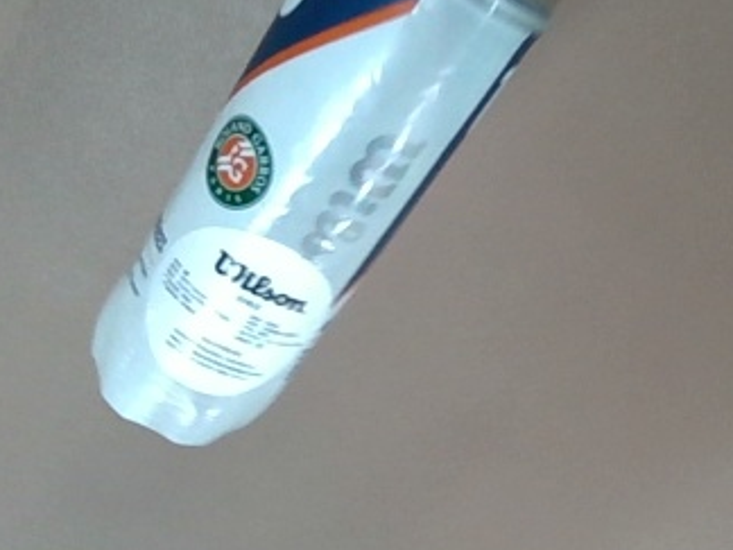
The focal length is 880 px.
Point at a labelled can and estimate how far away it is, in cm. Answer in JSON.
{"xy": [397, 37], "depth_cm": 25.5}
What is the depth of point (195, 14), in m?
0.318
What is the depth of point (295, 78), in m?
0.265
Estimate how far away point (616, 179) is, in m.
0.354
